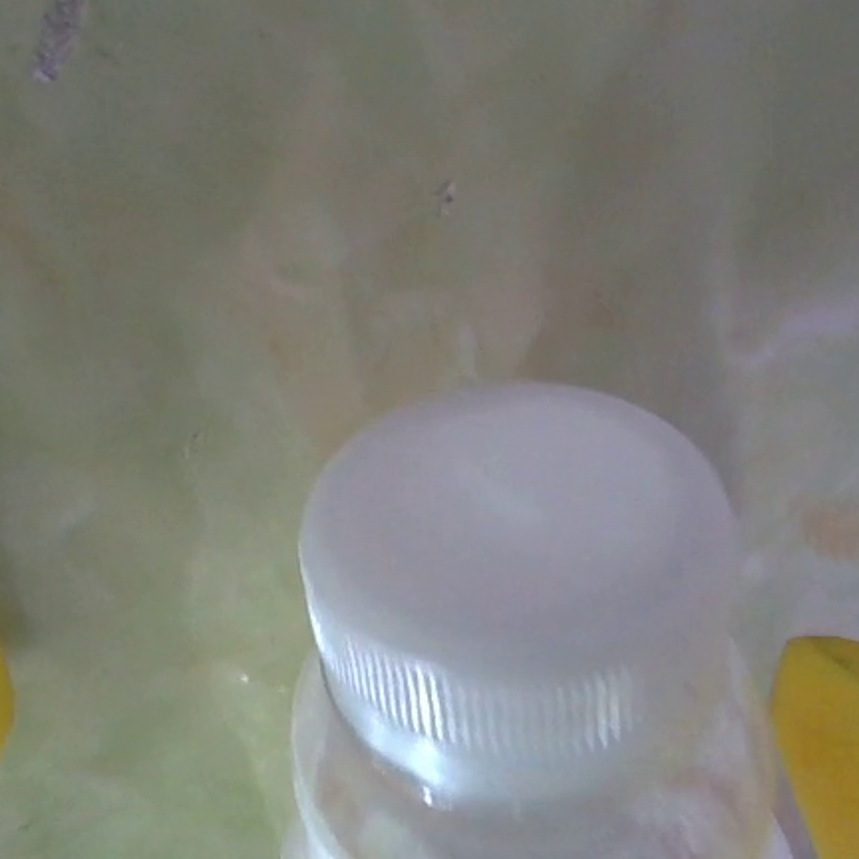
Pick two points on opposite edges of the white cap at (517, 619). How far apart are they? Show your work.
Actual size ~ 4.2 cm
Edges: (517, 384), (517, 796)
Apparent size = 796 - 384 = 412 px
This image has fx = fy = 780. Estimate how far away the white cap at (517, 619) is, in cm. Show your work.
Depth = focal length * actual size / apparent size = 780 * 4.2 / 412 = 8.0 cm
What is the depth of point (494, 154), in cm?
9.5
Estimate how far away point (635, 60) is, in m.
0.097
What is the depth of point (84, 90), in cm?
7.4
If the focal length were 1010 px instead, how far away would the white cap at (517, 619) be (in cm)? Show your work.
Depth = focal length * actual size / apparent size = 1010 * 4.2 / 412 = 10.3 cm
